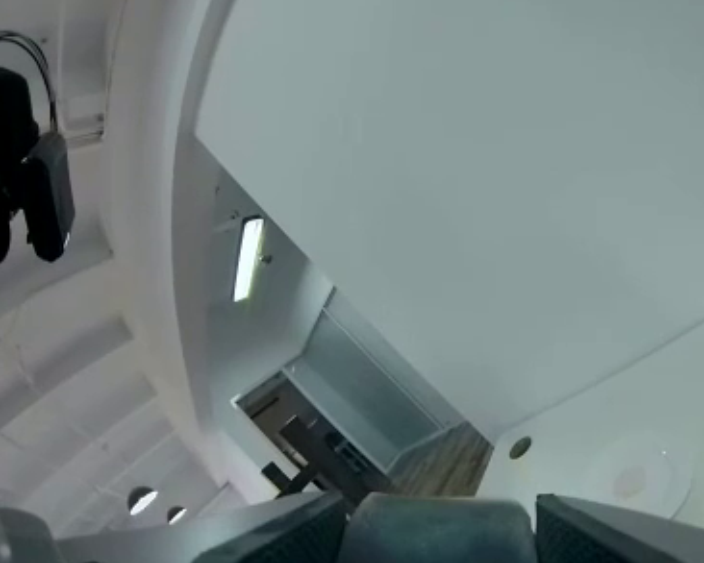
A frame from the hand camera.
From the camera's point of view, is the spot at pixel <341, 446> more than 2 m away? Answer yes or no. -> yes
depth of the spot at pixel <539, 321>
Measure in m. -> 0.5
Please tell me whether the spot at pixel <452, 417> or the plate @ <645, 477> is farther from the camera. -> spot at pixel <452, 417>
